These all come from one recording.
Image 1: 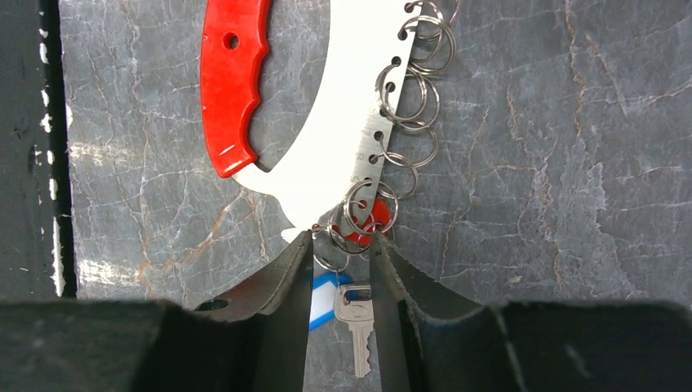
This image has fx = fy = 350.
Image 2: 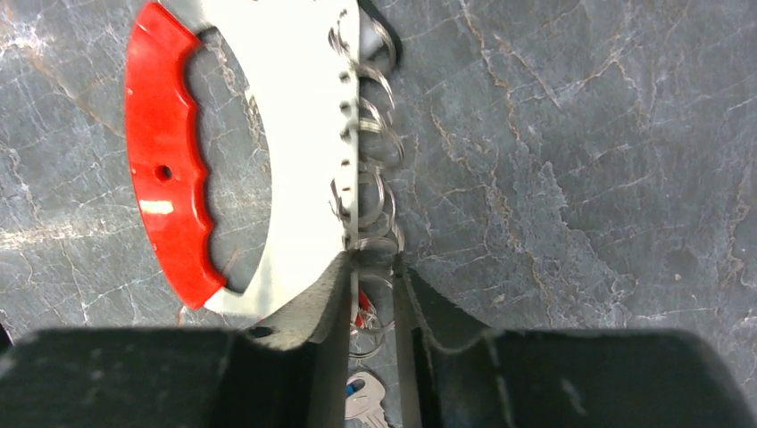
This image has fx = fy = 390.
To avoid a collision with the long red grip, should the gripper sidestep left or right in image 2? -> right
